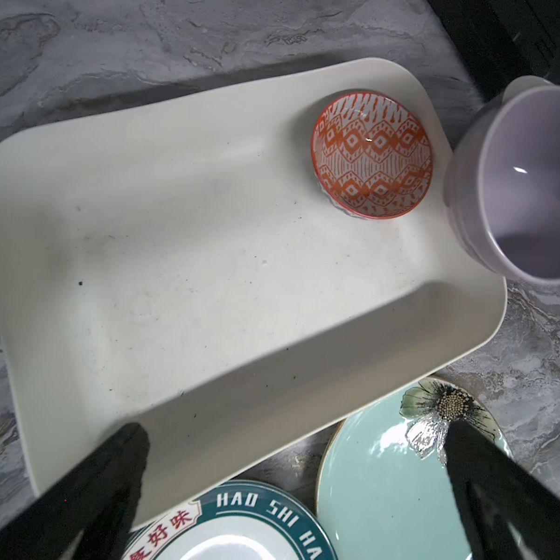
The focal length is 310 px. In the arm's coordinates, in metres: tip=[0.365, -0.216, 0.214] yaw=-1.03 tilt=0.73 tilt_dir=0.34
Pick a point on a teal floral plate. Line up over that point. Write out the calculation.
Teal floral plate: pixel (385, 502)
Going straight down, the gripper lands at: (256, 379)
Offset right in the picture ≈ 0.121 m
Offset up in the picture ≈ -0.104 m
Picture right, in the arm's axes = (cos(yaw), sin(yaw)) = (cos(-1.03), sin(-1.03)) = (0.515, -0.857)
Picture up, in the arm's axes = (-sin(yaw), cos(yaw)) = (0.857, 0.515)
Move = offset right · picture right + offset up · picture up = 0.121 · (0.515, -0.857) + (-0.104) · (0.857, 0.515) = (-0.027, -0.157) m
Target = tip + move = (0.365, -0.216) + (-0.027, -0.157) = (0.338, -0.373) m
Length of the move = √((-0.027)² + (-0.157)²) = 0.159 m
Lined up to begin with (within 0.02 m)? 0.159 ≥ 0.02, so no
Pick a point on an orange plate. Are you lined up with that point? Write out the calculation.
Orange plate: pixel (372, 154)
Going straight down, the gripper lands at: (256, 379)
Offset right in the picture ≈ 0.114 m
Offset up in the picture ≈ 0.214 m
Picture right, in the arm's axes = (cos(yaw), sin(yaw)) = (cos(-1.03), sin(-1.03)) = (0.515, -0.857)
Picture up, in the arm's axes = (-sin(yaw), cos(yaw)) = (0.857, 0.515)
Move = offset right · picture right + offset up · picture up = 0.114 · (0.515, -0.857) + 0.214 · (0.857, 0.515) = (0.242, 0.013) m
Target = tip + move = (0.365, -0.216) + (0.242, 0.013) = (0.607, -0.203) m
Length of the move = √(0.242² + 0.013²) = 0.242 m
Lined up (within 0.02 m)? 0.242 ≥ 0.02, so no
